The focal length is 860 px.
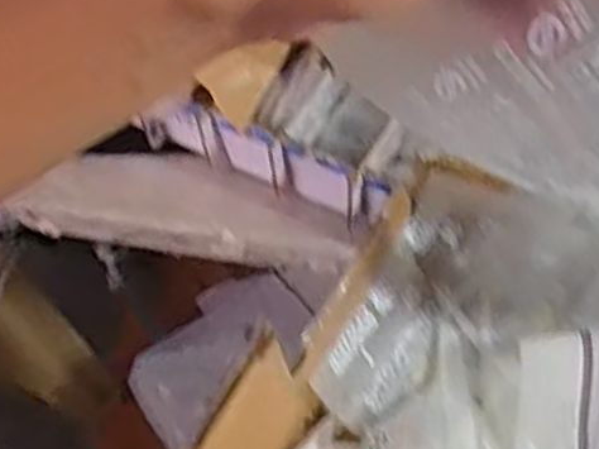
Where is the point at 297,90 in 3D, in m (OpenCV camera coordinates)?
(-0.001, -0.101, 0.653)

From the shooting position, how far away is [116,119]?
30.7 cm

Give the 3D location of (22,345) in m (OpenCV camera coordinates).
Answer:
(-0.409, 0.179, 1.296)

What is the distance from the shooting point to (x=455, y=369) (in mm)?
465

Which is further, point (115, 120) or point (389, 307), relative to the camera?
point (389, 307)

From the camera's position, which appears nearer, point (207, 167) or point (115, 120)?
point (115, 120)

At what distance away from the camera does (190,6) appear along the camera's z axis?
27.5 centimetres

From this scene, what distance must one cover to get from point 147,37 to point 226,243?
42.6 centimetres

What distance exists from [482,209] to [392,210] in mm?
49

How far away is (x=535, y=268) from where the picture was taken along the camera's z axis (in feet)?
1.554

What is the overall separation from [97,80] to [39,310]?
108.2 cm

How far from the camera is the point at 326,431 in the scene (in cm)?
43.0

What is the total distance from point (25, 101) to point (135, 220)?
42.7cm

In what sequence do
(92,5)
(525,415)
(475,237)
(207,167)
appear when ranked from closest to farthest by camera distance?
(92,5)
(525,415)
(475,237)
(207,167)

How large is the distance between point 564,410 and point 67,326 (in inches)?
39.10

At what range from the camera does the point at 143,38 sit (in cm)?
28.0

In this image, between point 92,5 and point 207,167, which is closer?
point 92,5

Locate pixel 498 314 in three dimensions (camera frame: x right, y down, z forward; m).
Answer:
(0.113, 0.051, 0.489)

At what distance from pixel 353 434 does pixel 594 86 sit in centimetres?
22.9

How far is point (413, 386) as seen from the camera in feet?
1.522

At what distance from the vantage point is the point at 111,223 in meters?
0.716

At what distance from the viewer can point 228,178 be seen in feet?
2.374

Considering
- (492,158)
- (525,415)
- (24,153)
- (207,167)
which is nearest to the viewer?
(24,153)
